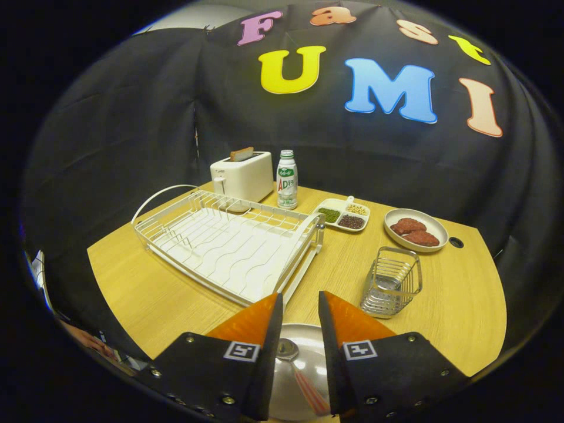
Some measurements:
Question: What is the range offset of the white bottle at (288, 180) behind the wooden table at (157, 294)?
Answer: around 0.246 m

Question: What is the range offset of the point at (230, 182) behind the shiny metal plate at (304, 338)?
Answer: around 0.288 m

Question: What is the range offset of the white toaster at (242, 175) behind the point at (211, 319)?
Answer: around 0.262 m

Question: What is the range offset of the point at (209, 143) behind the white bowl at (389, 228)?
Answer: around 0.494 m

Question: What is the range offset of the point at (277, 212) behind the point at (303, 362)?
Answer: around 0.260 m

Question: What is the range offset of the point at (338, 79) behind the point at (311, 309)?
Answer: around 0.267 m

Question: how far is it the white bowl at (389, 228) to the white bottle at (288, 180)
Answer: around 0.310 m

